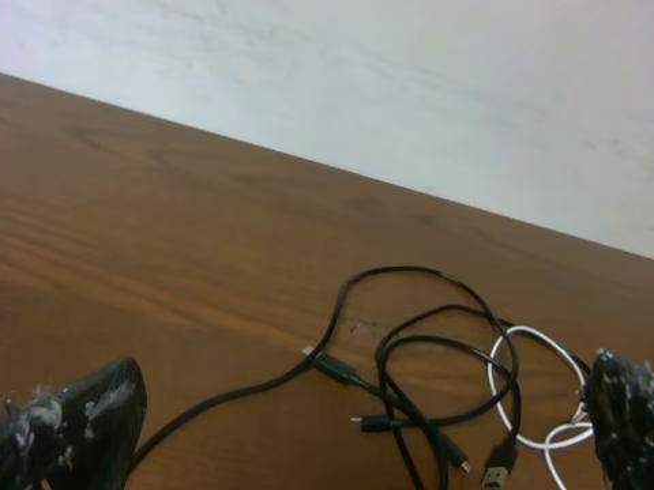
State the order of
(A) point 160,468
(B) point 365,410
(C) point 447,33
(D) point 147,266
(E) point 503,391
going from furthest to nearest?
(C) point 447,33 > (D) point 147,266 > (E) point 503,391 > (B) point 365,410 > (A) point 160,468

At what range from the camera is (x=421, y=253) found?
48.1 centimetres

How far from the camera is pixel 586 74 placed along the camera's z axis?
1.690 feet

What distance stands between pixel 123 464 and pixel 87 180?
0.420 m

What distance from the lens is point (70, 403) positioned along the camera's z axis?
75 mm

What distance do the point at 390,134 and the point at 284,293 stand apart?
0.990 feet

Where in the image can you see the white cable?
(491,380)

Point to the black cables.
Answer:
(406, 271)

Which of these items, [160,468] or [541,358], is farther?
[541,358]

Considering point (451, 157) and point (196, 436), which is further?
point (451, 157)

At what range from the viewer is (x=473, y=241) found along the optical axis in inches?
21.13

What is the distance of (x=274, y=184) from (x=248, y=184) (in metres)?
0.032

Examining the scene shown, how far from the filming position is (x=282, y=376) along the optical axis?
0.301 m

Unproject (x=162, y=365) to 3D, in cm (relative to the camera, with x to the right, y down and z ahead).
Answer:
(-10.4, 7.7, 28.9)

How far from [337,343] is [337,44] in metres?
0.369

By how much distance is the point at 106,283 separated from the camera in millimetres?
338

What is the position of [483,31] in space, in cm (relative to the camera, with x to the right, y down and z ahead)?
(18.3, -25.0, 50.3)

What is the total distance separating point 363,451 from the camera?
0.882 feet

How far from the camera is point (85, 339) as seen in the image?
292mm
